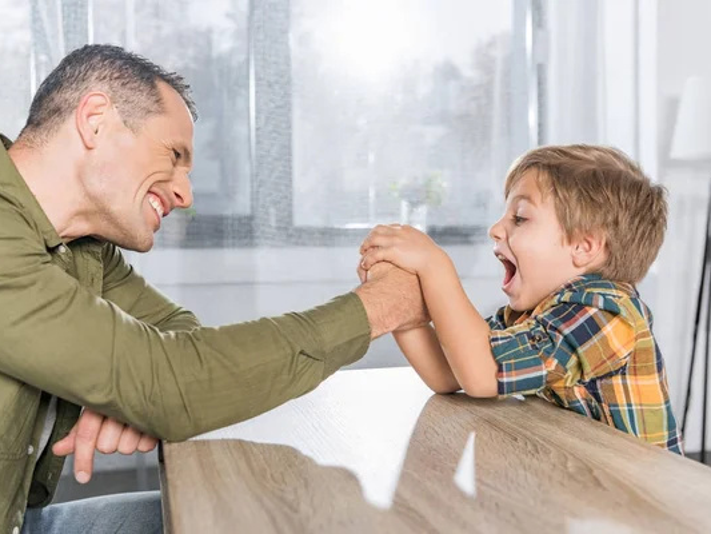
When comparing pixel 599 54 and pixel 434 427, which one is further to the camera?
pixel 599 54

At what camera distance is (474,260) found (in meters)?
3.52

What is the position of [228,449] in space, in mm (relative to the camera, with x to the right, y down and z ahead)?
(-149, 214, 1032)

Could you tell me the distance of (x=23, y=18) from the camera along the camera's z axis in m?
3.04

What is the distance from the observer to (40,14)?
3.03 metres

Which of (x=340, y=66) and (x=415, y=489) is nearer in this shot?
(x=415, y=489)

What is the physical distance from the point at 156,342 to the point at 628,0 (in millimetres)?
3002

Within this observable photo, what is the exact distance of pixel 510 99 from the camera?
3.53m

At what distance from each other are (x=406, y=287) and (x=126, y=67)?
0.55 meters

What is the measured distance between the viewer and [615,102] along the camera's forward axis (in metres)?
3.52

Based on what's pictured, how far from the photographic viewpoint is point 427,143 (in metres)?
3.45

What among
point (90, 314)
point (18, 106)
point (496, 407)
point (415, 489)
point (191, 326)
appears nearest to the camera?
point (415, 489)

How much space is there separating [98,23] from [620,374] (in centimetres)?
241

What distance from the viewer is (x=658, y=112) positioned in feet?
11.8

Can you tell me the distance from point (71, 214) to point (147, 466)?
2.01 metres

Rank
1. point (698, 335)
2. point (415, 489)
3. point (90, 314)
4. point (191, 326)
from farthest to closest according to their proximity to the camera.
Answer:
point (698, 335), point (191, 326), point (90, 314), point (415, 489)

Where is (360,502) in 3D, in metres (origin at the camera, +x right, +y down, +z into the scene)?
(0.00, 0.21, 0.80)

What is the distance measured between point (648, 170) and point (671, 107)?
32 centimetres

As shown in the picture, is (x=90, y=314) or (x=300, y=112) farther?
(x=300, y=112)

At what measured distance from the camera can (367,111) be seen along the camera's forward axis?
3.37 m

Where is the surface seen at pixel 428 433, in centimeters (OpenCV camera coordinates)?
(9, 21, 109)

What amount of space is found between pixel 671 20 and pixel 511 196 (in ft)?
8.02

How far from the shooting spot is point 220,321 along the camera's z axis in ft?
10.7
